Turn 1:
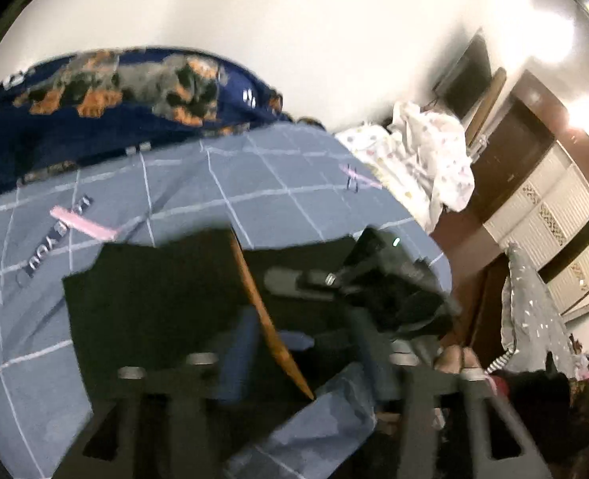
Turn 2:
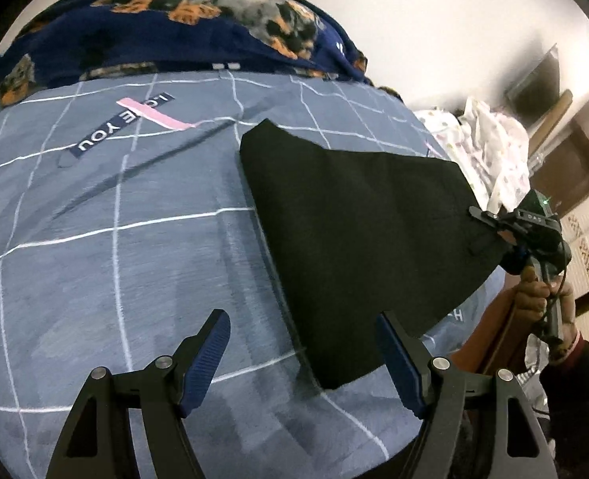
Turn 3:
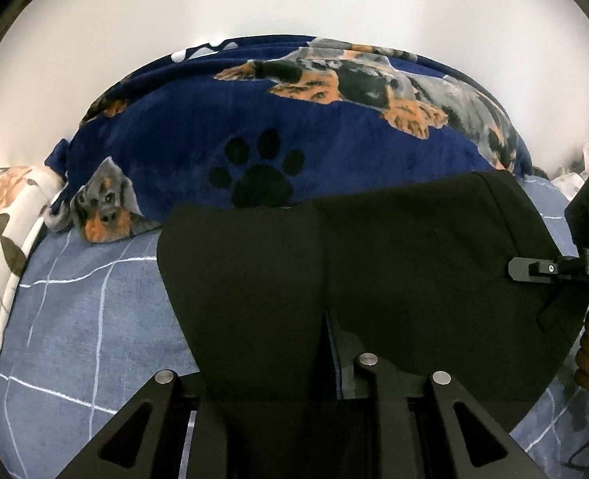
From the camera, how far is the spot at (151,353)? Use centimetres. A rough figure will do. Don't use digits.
thirteen centimetres
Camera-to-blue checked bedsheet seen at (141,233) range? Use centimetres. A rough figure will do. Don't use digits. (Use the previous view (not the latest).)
sixteen centimetres
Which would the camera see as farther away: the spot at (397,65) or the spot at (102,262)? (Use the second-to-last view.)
the spot at (397,65)
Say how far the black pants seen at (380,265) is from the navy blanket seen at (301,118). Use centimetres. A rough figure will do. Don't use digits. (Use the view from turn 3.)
thirteen centimetres
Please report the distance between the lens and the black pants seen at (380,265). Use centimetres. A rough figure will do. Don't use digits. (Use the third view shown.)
fourteen centimetres
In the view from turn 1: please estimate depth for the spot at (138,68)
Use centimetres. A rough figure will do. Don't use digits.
twenty-eight centimetres
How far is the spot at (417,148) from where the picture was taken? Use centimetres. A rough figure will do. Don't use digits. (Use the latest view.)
twenty centimetres
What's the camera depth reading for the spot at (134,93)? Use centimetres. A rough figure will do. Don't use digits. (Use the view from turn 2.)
twenty-three centimetres
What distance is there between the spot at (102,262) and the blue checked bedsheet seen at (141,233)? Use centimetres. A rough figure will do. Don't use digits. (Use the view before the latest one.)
four centimetres
